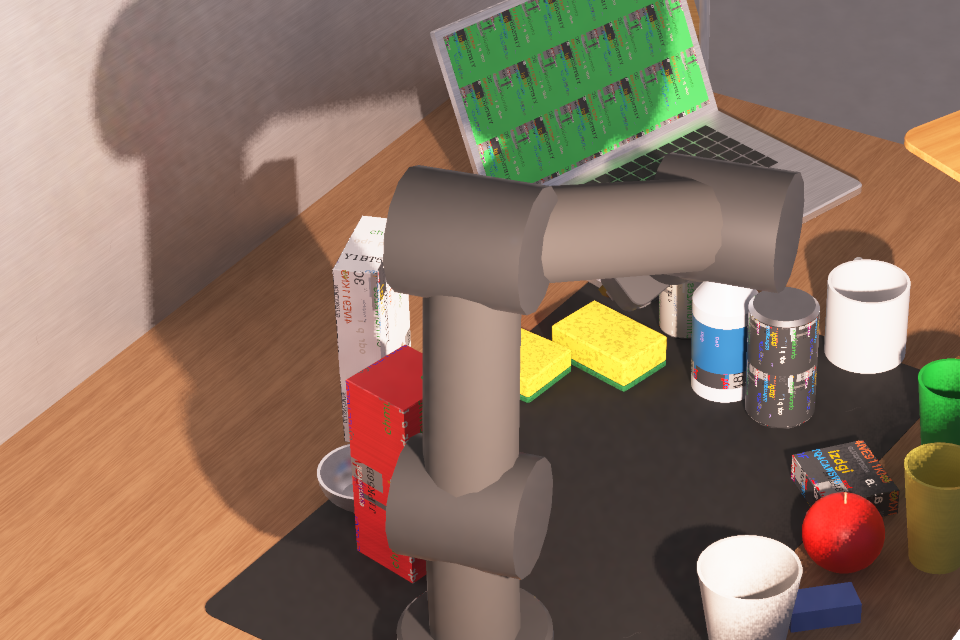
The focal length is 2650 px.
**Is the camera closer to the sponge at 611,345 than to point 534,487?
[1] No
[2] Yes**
[1]

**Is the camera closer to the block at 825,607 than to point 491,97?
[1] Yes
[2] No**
[1]

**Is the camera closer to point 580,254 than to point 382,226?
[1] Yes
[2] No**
[1]

